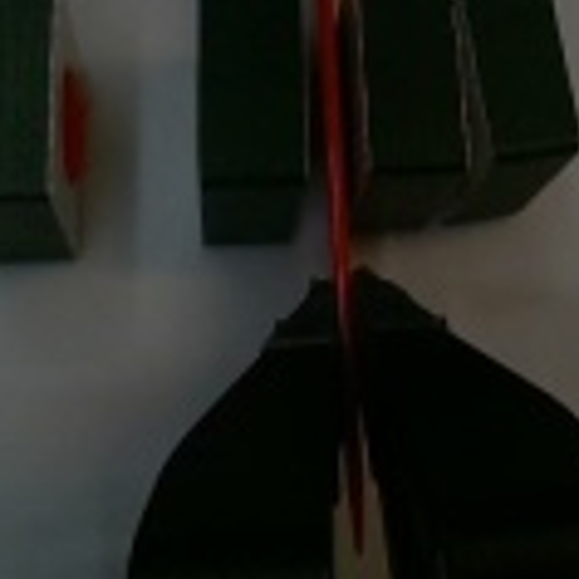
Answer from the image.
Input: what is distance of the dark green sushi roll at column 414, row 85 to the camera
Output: around 0.137 m
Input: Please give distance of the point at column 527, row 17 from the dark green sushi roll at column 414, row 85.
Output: around 0.024 m
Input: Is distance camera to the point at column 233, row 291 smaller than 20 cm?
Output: yes
